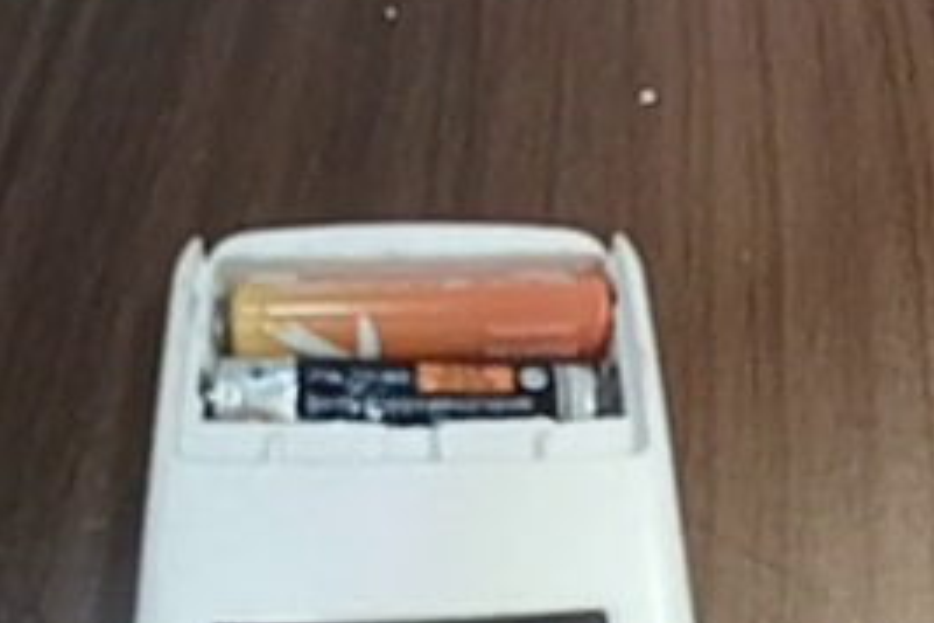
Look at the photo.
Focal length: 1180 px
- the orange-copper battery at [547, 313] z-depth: 5.2 inches
